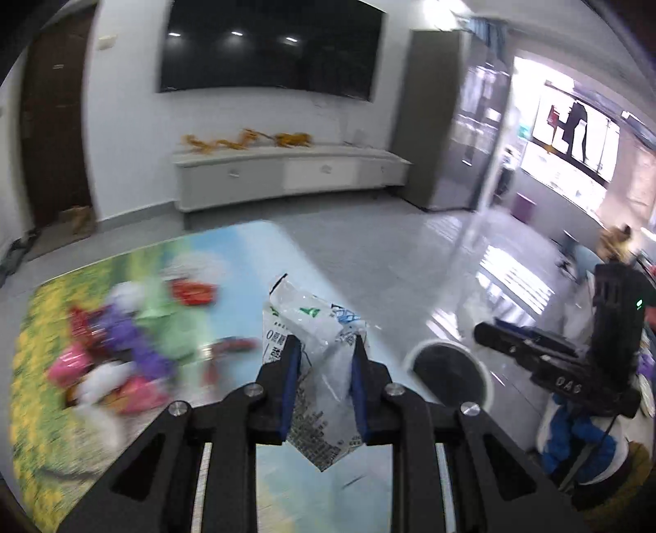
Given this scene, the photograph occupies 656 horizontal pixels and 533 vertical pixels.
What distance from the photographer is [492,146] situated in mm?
1996

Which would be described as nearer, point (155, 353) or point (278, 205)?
point (155, 353)

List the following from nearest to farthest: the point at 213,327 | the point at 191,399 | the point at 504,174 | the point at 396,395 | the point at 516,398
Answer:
the point at 396,395, the point at 191,399, the point at 213,327, the point at 516,398, the point at 504,174

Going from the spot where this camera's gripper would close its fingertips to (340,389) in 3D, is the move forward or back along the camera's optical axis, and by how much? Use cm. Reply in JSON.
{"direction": "back", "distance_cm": 3.2}

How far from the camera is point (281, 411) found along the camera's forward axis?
2.81 inches

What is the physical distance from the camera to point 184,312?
30.3 cm

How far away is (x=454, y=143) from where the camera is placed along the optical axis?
1.669 metres

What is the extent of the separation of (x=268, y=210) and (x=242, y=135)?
1.744 ft

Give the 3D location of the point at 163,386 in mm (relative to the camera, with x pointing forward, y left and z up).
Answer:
(208, 170, -116)

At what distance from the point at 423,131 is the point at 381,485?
7.480 ft

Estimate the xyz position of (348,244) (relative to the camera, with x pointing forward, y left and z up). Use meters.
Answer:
(1.422, -0.139, 0.183)

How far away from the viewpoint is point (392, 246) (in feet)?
4.851

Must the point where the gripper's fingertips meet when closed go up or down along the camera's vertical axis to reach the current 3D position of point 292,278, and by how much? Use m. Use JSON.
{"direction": "up", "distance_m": 0.032}

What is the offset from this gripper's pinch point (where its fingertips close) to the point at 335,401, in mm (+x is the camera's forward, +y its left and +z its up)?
(-32, -5, -19)

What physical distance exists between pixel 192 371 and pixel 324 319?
218 mm

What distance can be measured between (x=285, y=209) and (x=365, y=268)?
738 millimetres

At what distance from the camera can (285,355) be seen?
10.0cm

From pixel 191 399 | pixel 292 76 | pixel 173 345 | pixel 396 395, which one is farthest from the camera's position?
pixel 292 76

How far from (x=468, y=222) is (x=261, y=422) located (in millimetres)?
2571

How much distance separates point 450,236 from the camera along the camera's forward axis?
5.838 ft

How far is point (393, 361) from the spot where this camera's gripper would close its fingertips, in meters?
0.198

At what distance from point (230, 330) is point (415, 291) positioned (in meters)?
1.044

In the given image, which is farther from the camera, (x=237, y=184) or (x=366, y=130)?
(x=366, y=130)

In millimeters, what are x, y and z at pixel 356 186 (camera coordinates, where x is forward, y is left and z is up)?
(1859, -250, 694)

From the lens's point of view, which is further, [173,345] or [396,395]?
[173,345]

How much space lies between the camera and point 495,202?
2.948 metres

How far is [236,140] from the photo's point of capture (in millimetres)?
1409
